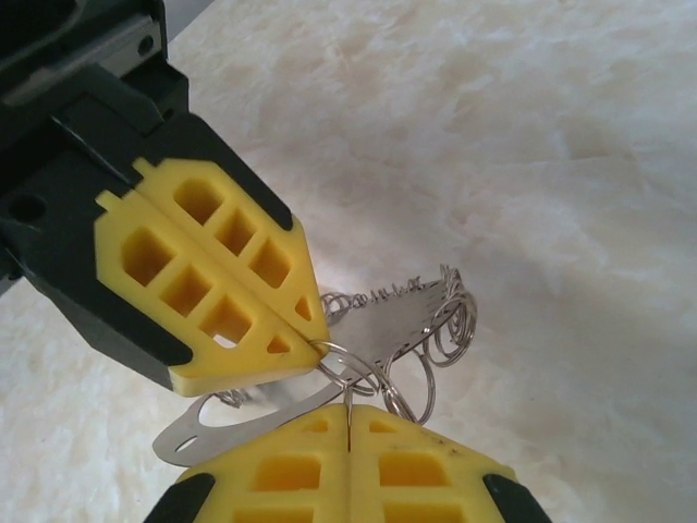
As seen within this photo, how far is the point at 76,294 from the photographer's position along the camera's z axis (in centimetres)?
8.4

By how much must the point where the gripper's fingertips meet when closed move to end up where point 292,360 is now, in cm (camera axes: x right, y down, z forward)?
(-1.5, -1.1, 1.7)

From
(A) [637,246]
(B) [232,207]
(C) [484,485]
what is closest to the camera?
(C) [484,485]

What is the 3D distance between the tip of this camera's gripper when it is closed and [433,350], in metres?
0.142

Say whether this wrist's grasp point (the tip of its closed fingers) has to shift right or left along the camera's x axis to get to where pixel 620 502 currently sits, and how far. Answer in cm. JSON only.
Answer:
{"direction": "right", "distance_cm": 10.6}

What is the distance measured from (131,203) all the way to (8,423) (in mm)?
345

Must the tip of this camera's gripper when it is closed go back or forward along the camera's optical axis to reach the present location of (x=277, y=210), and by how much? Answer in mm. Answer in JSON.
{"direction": "forward", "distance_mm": 23}

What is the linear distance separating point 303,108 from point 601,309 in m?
0.301

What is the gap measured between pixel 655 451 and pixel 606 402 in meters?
0.024

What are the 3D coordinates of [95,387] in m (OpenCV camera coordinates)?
(-0.186, 0.089, 0.312)

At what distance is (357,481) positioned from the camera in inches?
2.47

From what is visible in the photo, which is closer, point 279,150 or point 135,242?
point 135,242

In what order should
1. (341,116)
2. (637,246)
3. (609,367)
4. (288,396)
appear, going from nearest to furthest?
(609,367) → (637,246) → (288,396) → (341,116)

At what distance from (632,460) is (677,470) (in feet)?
0.048

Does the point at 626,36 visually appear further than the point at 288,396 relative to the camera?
Yes

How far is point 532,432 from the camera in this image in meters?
0.190

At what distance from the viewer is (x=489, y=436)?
0.196m

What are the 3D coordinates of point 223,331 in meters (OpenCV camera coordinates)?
(-0.035, 0.018, 0.120)

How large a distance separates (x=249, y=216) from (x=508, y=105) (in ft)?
0.823

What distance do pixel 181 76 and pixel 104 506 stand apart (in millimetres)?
256

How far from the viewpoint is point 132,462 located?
0.265 m

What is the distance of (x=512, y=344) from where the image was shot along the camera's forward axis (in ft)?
0.699

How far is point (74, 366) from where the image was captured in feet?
1.093

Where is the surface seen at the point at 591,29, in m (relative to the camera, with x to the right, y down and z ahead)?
(0.174, -0.169, 0.303)

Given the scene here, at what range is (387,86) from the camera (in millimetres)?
362

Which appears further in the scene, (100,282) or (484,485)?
(100,282)

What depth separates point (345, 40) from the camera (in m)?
0.429
